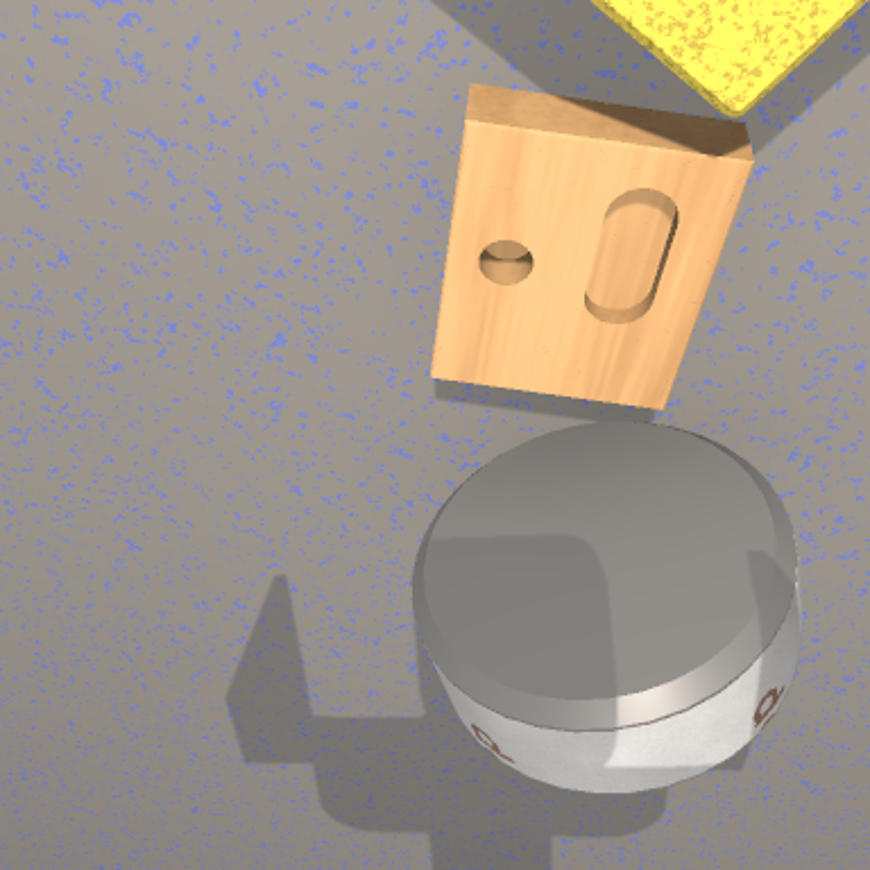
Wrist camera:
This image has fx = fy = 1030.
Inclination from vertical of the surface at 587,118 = 0°
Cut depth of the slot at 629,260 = 0.5 cm
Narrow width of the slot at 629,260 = 1.4 cm
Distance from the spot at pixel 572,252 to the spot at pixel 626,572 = 6.8 cm
